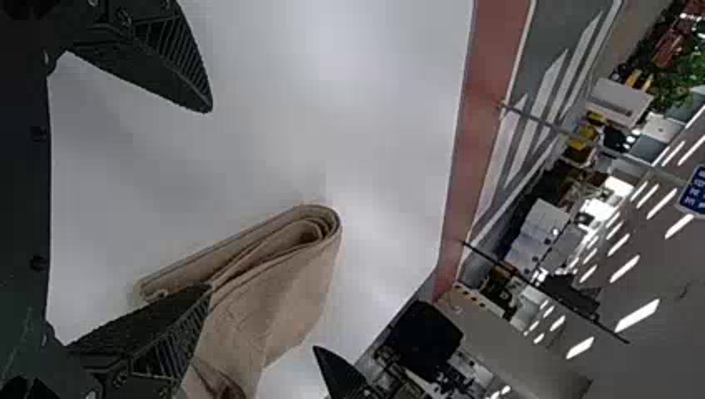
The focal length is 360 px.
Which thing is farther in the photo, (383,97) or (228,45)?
(383,97)

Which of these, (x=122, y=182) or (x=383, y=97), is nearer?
(x=122, y=182)

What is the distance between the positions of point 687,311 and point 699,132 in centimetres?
482.7

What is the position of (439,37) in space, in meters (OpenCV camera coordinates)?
(0.095, -0.176, 0.392)

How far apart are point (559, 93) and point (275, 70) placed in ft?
17.54

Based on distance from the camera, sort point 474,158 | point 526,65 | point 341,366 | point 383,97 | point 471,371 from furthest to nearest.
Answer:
point 471,371
point 474,158
point 526,65
point 383,97
point 341,366

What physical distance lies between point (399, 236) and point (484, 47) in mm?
2249

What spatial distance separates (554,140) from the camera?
6370 millimetres

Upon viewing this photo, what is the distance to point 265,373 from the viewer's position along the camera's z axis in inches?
20.25

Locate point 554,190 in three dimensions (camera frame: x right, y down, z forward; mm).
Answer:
(4153, -157, 7372)

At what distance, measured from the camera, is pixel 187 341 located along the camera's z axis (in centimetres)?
15.9

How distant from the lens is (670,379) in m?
3.43

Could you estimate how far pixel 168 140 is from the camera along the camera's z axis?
0.22 metres

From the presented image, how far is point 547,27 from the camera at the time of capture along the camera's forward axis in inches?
119.71

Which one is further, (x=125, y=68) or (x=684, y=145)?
(x=684, y=145)

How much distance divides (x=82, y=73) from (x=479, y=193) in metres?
4.54

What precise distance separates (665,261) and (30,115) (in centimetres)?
617.9

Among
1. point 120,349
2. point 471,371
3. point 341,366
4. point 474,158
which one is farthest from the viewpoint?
point 471,371

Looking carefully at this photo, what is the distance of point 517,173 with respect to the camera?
541.7 centimetres

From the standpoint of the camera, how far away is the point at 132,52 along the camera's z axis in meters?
0.13

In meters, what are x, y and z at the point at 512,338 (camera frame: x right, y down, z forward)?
(2.423, 2.125, 5.412)

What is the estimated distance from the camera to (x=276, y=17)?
23.4cm

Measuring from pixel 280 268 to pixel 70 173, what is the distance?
0.587 feet
